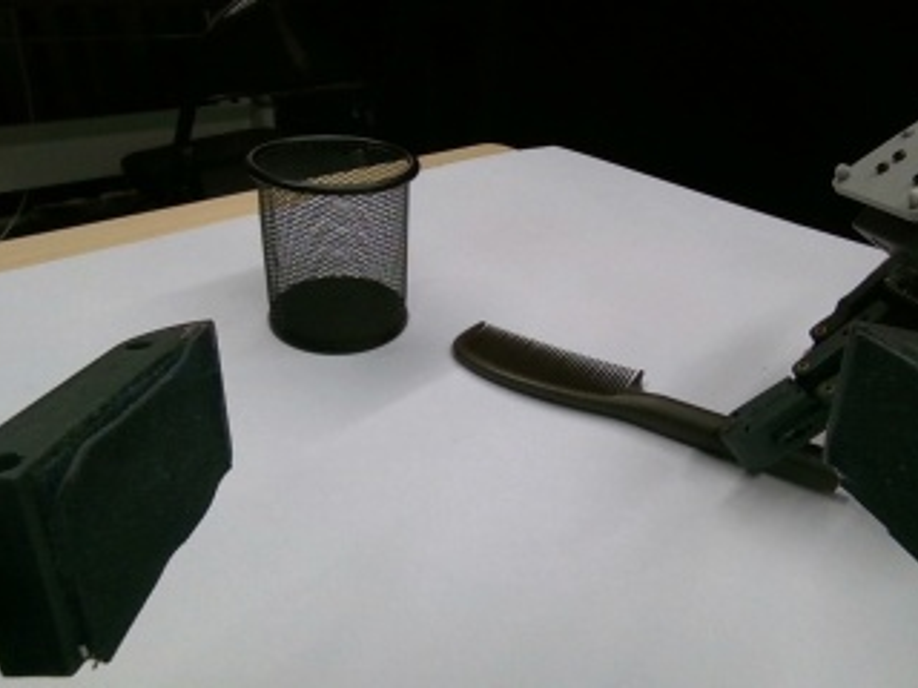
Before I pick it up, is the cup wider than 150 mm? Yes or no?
no
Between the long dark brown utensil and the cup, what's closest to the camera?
cup
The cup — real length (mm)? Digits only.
124
